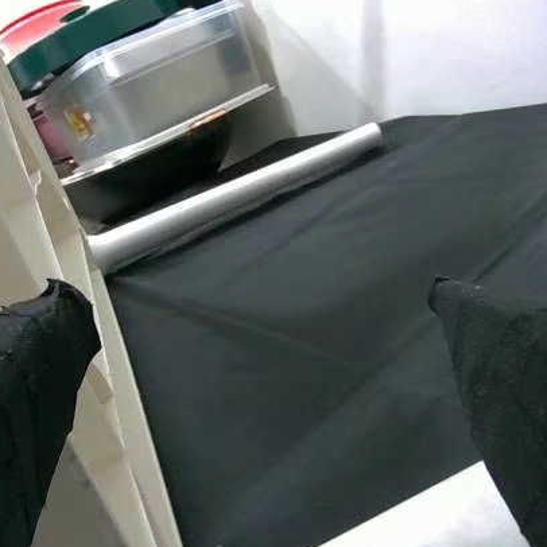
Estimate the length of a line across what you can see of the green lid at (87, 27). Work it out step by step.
True size ≈ 5.2 cm
Opposite edges: (80, 13), (98, 48)
Size in pixels = sqrt((98 - 80)^2 + (48 - 13)^2) = 39 px
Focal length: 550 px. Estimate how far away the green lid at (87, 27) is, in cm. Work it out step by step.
Depth = focal length * true size / size in pixels = 550 * 5.2 / 39 = 73.3 cm
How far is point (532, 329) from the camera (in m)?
0.07
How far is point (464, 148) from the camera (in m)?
0.53
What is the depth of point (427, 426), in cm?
21.7
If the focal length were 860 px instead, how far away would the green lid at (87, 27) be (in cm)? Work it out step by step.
Depth = focal length * true size / size in pixels = 860 * 5.2 / 39 = 114.7 cm
